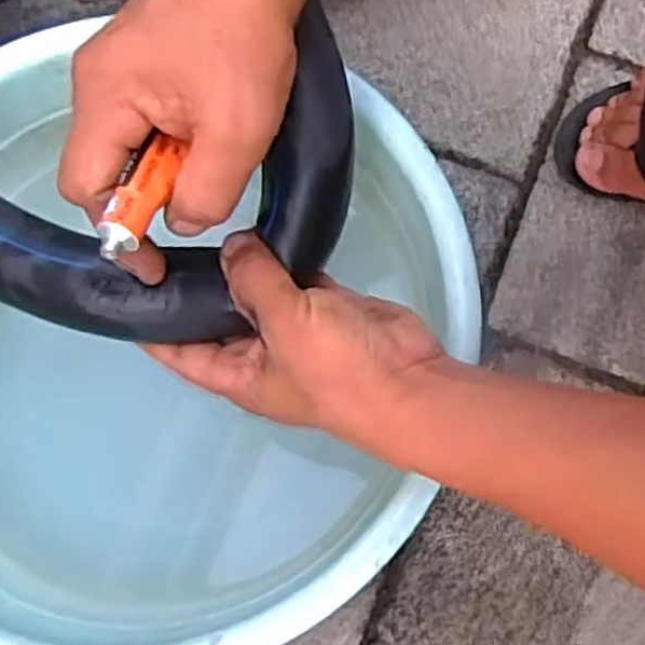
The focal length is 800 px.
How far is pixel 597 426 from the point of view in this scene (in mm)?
327

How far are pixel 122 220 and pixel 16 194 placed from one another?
0.262 m

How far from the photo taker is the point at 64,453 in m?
0.537

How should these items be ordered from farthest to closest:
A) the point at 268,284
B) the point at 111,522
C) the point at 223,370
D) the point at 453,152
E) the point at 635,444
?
the point at 453,152 → the point at 111,522 → the point at 223,370 → the point at 268,284 → the point at 635,444

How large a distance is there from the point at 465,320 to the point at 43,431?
288mm

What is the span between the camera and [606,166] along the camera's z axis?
0.595 m

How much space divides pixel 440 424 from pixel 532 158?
1.125 ft

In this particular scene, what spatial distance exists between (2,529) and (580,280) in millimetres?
430

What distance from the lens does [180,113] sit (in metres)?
0.344

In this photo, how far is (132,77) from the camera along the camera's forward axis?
0.332m

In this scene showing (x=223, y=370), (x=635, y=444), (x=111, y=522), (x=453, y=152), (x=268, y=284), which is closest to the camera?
(x=635, y=444)

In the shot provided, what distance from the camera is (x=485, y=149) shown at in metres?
0.635

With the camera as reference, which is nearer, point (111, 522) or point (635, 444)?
point (635, 444)

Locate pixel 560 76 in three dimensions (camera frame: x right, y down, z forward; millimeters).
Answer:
(195, -201, 645)

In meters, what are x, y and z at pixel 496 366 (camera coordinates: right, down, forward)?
(0.130, 0.032, 0.588)

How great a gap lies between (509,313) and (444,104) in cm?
18.3

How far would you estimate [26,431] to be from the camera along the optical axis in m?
0.533

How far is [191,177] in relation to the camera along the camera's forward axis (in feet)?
1.145

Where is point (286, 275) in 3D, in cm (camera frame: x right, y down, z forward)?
(-1.6, -2.3, 38.9)

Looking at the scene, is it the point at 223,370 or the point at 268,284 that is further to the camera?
the point at 223,370

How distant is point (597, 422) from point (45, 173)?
0.407m

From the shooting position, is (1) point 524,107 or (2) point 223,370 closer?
(2) point 223,370

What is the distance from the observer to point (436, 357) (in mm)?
395
